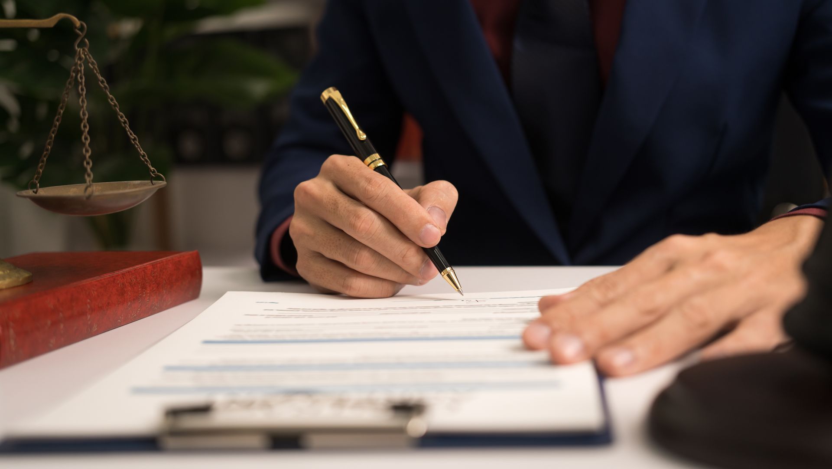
For this photo, is the metal clip of clipboard at (292, 425) or the scale chain at (84, 115) closer to the camera? Answer in a sentence.
The metal clip of clipboard is nearer.
Tell me how far into the scene the white document sits, measured from the camera. A rough figure will do. Tell me briefly.
Roughly 36 centimeters.
Distance of the scale pan from the lens? A rough figure will do. Answer in a sentence.
I'd estimate 42 centimeters.
Distance of pixel (564, 56) from the lens? A rough figure will do. Answer in a sentence.
It's 64 centimeters away.
